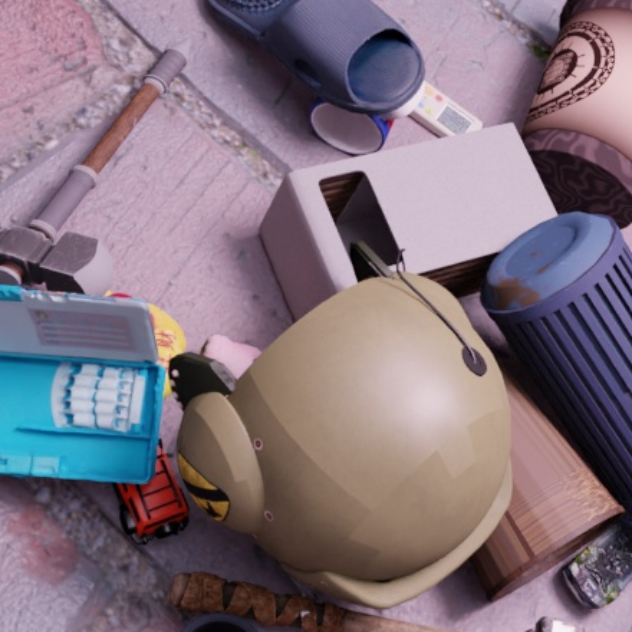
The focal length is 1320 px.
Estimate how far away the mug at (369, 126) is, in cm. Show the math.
Edge pixels: (309, 113), (415, 107)
Real span ≈ 9.9 cm
Apparent span = √((415 - 309)² + (113 - 107)²) = 106 px
Depth = focal length × real span / apparent span = 1320 × 9.9 / 106 = 123.3 cm
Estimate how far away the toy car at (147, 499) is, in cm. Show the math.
Edge pixels: (156, 450), (188, 523)
Real span ≈ 6.2 cm
Apparent span = √((188 - 156)² + (523 - 450)²) = 80 px
Depth = focal length × real span / apparent span = 1320 × 6.2 / 80 = 102.3 cm
